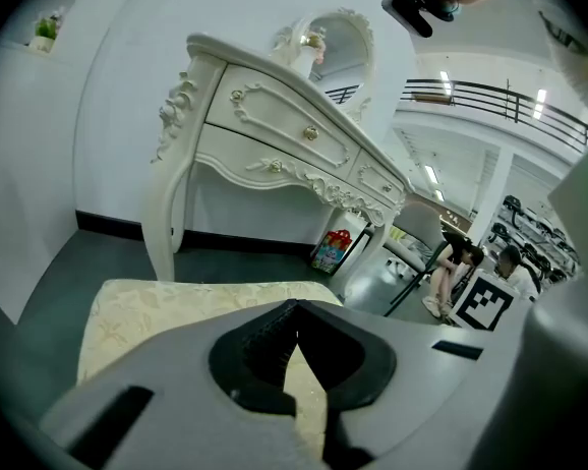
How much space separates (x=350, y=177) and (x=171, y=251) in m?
0.548

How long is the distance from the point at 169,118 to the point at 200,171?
1.556ft

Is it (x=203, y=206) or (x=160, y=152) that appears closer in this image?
(x=160, y=152)

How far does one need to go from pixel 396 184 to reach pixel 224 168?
2.049 ft

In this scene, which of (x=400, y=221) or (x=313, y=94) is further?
(x=400, y=221)

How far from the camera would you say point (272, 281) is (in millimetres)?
818

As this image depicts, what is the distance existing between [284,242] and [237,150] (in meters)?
0.805

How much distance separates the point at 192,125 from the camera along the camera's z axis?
0.205 m

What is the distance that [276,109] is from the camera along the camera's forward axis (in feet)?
0.758

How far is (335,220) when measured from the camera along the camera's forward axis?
101.7cm

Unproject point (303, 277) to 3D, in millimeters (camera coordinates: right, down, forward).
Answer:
(61, 269, 960)

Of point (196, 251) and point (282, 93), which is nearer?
point (282, 93)

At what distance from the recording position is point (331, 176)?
0.403m

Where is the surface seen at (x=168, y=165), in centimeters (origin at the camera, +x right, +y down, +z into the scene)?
(-22.7, -12.2, 21.4)

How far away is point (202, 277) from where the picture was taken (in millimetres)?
637

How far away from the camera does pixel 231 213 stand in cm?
76.6

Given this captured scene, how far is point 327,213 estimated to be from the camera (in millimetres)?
1059

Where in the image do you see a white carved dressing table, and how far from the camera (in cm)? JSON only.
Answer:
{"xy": [275, 134], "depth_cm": 26.1}
